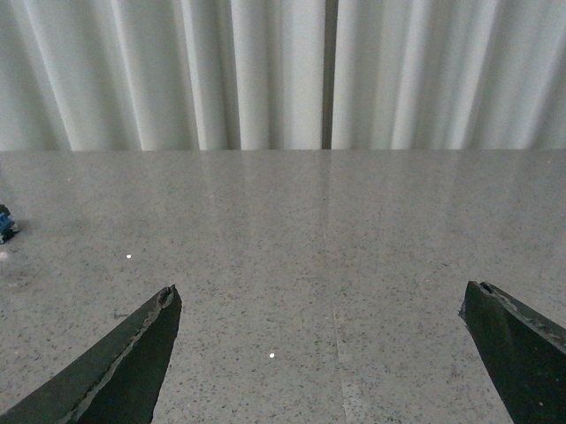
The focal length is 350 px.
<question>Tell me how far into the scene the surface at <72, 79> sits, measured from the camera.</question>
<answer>Approx. 64.6 cm</answer>
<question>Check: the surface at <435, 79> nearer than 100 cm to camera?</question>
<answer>Yes</answer>
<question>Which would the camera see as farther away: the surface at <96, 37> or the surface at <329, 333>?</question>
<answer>The surface at <96, 37></answer>
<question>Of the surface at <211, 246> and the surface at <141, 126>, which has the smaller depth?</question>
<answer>The surface at <211, 246></answer>
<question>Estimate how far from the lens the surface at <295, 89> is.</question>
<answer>Approx. 65.7 cm</answer>
